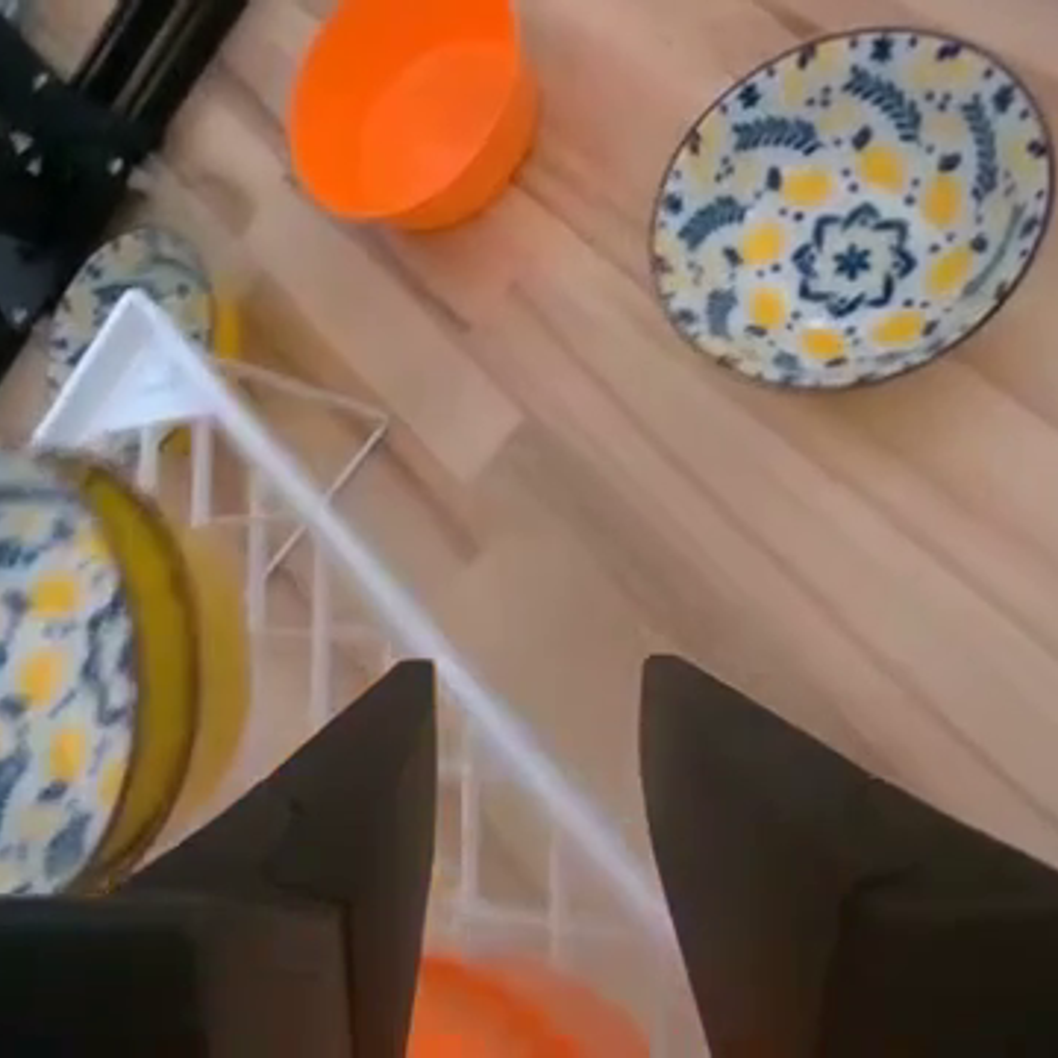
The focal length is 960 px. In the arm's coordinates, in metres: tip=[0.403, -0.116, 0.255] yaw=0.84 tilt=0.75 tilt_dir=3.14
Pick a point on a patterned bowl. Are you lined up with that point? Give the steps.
Patterned bowl: pixel (850, 207)
Spot straight below the gripper: (885, 704)
Gap right in the picture ≈ 0.004 m
Gap up in the picture ≈ 0.180 m
Picture right, in the arm's axes = (cos(yaw), sin(yaw)) = (cos(0.84), sin(0.84)) = (0.667, 0.745)
Picture up, in the arm's axes = (-sin(yaw), cos(yaw)) = (-0.745, 0.667)
Move = gap right × picture right + gap up × picture up = 0.004 × (0.667, 0.745) + 0.180 × (-0.745, 0.667) = (-0.131, 0.123) m
Target = tip + move = (0.403, -0.116) + (-0.131, 0.123) = (0.272, 0.007) m
Distance to move = √((-0.131)² + 0.123²) = 0.180 m
Lined up (within 0.02 m)? 0.180 ≥ 0.02, so no
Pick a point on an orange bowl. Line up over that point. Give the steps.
Orange bowl: pixel (409, 116)
Spot straight below the gripper: (885, 704)
Gap right in the picture ≈ -0.189 m
Gap up in the picture ≈ 0.281 m
Picture right, in the arm's axes = (cos(yaw), sin(yaw)) = (cos(0.84), sin(0.84)) = (0.667, 0.745)
Picture up, in the arm's axes = (-sin(yaw), cos(yaw)) = (-0.745, 0.667)
Move = gap right × picture right + gap up × picture up = -0.189 × (0.667, 0.745) + 0.281 × (-0.745, 0.667) = (-0.335, 0.047) m
Target = tip + move = (0.403, -0.116) + (-0.335, 0.047) = (0.068, -0.069) m
Distance to move = √((-0.335)² + 0.047²) = 0.338 m
Lined up already (within 0.02 m)? 0.338 ≥ 0.02, so no
